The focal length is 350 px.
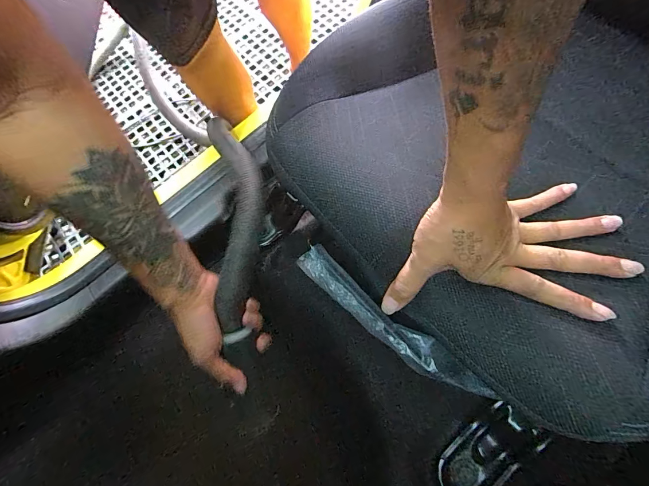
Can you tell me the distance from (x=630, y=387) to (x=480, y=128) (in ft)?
0.725

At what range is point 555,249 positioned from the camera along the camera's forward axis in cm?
30.0

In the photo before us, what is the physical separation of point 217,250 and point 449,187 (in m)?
0.418

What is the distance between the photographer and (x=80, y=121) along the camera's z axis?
0.262m

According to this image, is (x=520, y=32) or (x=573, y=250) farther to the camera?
(x=573, y=250)

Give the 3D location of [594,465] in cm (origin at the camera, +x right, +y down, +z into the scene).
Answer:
(28.0, 23.0, 35.8)

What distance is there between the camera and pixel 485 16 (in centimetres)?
16.8

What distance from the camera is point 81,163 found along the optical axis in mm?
270

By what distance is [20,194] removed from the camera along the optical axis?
0.516 metres

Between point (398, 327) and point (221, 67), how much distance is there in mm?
557

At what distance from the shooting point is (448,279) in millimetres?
348

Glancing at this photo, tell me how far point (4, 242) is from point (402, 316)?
1.996 ft

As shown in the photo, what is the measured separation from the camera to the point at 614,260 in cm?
29.1

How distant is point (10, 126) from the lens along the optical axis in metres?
0.238

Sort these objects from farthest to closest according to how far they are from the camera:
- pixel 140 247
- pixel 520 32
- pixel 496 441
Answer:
pixel 496 441 → pixel 140 247 → pixel 520 32

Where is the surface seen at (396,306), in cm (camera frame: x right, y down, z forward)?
(6.8, 6.0, 32.5)

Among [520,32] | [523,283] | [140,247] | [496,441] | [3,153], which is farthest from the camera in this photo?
[496,441]

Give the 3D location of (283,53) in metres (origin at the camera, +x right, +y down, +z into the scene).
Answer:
(-0.131, -0.608, 1.106)

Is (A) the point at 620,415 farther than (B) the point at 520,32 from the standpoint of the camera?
Yes

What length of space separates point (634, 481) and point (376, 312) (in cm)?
28.6

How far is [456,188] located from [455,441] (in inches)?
12.27

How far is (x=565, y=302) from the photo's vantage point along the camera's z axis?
27.9cm

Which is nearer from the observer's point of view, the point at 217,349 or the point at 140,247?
the point at 140,247
